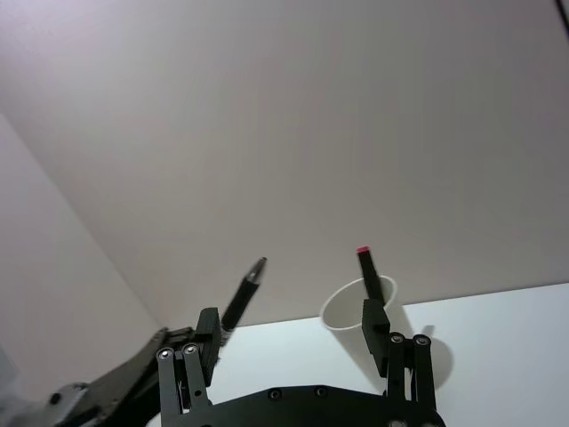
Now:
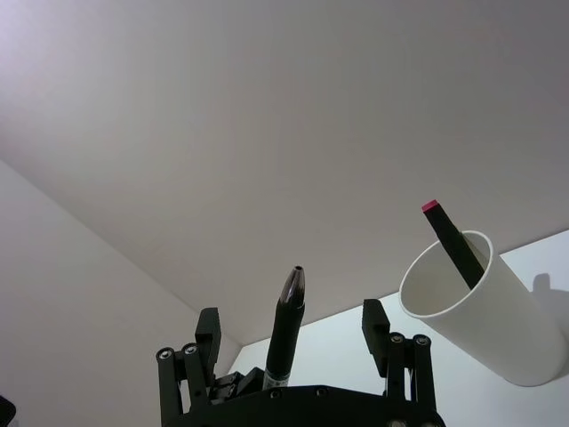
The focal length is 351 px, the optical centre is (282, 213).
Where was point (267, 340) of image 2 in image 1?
hidden
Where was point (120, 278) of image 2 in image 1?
[71, 239]
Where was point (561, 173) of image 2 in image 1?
[462, 253]
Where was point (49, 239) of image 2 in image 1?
[13, 181]
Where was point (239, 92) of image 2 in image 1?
[242, 114]
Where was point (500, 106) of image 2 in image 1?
[433, 192]
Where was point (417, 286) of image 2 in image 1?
[336, 308]
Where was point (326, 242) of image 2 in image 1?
[275, 258]
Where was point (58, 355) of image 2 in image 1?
out of view
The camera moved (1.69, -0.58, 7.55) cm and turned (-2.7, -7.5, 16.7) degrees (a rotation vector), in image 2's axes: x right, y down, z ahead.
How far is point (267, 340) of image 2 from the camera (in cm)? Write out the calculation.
Match in image 1: hidden, so can't triangulate
Estimated depth ≈ 80.0 cm
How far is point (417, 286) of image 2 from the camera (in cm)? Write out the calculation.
Match in image 1: (336, 308)
Lens distortion: small
Without the rotation = (336, 308) rotated by (2.7, 7.5, -16.7) degrees = (406, 267)
Parallax in y = 267 - 286 = -19 px
Pixels from centre = 267 - 213 = 54 px
Depth = (focal length × move down - pixels from centre × move ahead) / parallax = (351 × (-0.58) - 54 × 7.55) / (-19) = (-203.58 - 407.7) / (-19) = -611.28 / (-19) = 32.2 cm
